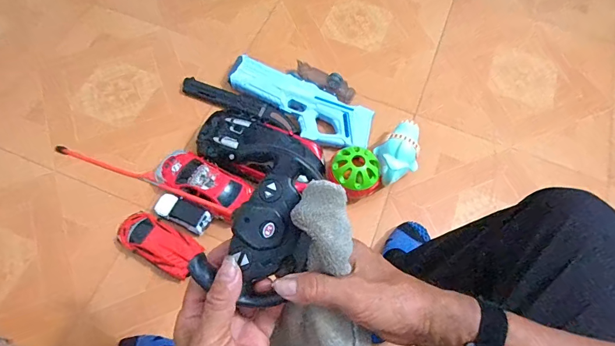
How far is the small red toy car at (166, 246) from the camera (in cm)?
79.8
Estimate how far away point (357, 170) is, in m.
0.801
